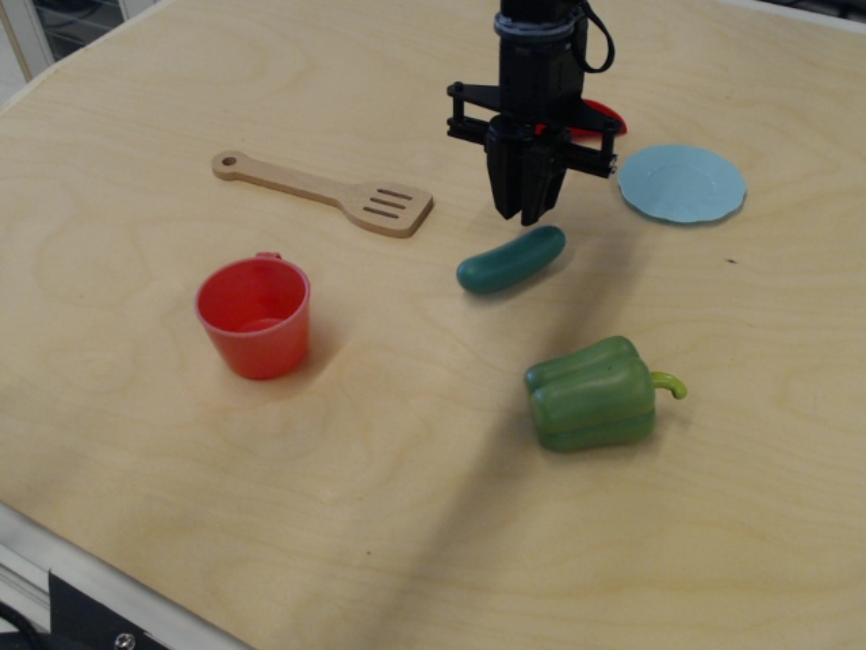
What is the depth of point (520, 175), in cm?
47.0
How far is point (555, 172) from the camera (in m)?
0.44
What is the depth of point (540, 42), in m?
0.40
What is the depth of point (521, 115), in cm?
42.7
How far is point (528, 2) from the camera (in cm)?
39.4
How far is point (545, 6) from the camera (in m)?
0.39
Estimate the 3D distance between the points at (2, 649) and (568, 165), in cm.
33.1
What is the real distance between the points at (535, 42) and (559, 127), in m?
0.05
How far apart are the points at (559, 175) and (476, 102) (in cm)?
6.2
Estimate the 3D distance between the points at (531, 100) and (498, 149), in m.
0.04
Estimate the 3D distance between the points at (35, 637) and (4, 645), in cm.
0.9
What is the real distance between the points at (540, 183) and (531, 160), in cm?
1.3
